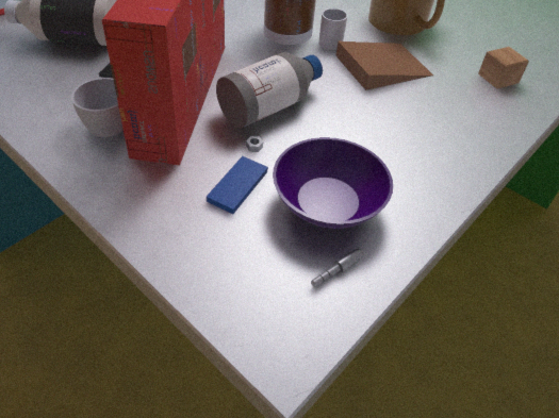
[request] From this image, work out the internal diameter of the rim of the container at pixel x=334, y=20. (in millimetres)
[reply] 31
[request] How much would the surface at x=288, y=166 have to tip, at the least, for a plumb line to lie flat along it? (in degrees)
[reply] 30
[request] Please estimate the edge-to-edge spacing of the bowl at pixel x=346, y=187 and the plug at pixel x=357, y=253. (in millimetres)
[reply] 20
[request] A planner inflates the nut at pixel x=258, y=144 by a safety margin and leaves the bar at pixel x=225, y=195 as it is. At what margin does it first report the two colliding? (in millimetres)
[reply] 16
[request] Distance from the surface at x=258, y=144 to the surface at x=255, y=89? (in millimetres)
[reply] 58
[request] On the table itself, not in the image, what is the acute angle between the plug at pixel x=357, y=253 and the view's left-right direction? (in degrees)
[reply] 39
